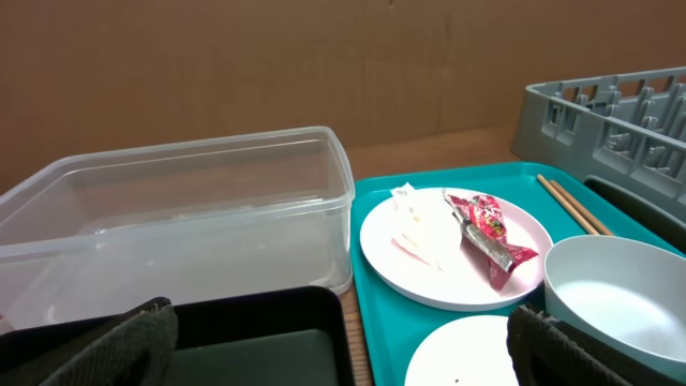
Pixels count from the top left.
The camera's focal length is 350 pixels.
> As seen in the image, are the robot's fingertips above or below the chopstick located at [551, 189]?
In the image, the robot's fingertips are below the chopstick located at [551, 189].
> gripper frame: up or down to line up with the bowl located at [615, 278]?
In the gripper frame, the vertical direction toward the bowl located at [615, 278] is down.
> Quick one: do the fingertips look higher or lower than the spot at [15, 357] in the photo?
The fingertips are higher in the photo.
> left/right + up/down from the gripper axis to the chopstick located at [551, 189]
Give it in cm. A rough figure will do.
The alignment correction needed for the chopstick located at [551, 189] in the end effector's frame is 27 centimetres right and 12 centimetres down.
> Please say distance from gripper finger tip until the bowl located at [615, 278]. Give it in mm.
Measured from the fingertips, the bowl located at [615, 278] is 313 millimetres away.
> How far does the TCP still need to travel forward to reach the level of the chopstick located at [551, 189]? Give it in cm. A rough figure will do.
Along the gripper's pointing direction, the chopstick located at [551, 189] lies ahead of the fingertips by 33 centimetres.
